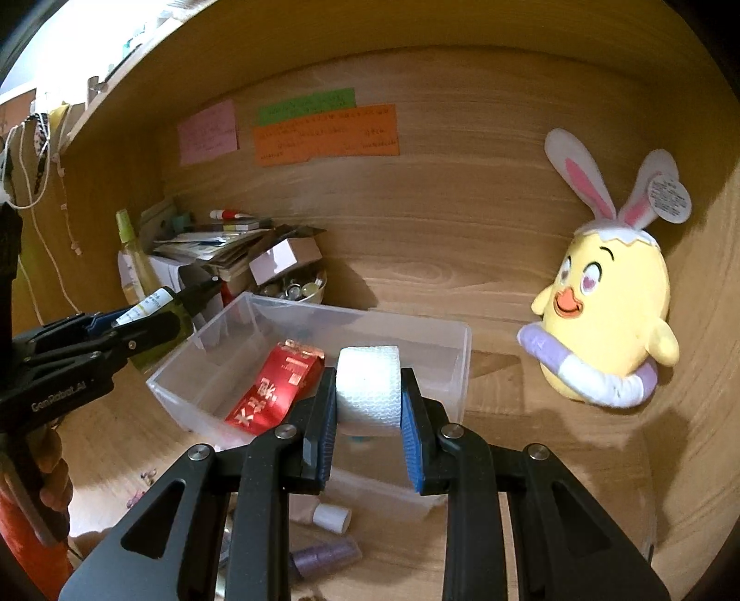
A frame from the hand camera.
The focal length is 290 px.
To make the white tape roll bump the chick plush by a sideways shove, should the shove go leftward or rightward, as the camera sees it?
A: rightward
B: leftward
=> A
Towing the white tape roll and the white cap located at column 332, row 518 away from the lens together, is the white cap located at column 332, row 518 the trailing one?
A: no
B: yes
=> A
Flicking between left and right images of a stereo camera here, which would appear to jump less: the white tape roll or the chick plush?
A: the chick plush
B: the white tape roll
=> A
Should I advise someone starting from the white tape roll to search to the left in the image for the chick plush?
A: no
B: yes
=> A
